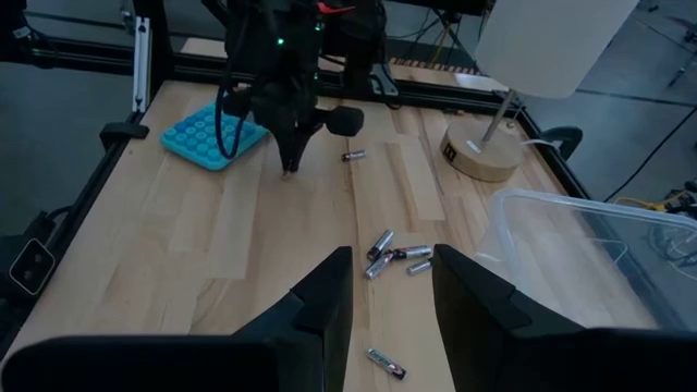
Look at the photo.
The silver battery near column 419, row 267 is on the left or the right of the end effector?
right

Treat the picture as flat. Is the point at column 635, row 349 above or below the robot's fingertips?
below

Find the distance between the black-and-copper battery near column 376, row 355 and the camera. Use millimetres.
365 millimetres

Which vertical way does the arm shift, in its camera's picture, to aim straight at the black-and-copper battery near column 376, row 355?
down

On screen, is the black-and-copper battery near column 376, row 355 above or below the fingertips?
below

